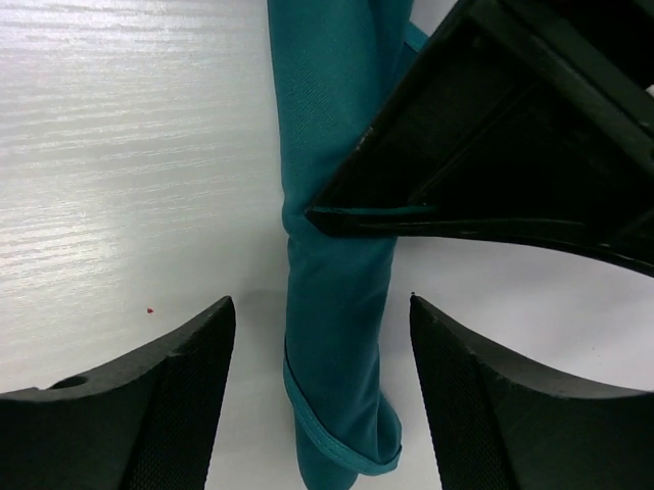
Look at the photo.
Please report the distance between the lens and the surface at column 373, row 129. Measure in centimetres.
10.7 centimetres.
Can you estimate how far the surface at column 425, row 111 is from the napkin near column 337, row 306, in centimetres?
7.8 centimetres.
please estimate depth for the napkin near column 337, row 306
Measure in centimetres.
14.8 centimetres.
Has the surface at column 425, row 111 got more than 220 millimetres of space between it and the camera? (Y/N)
N.
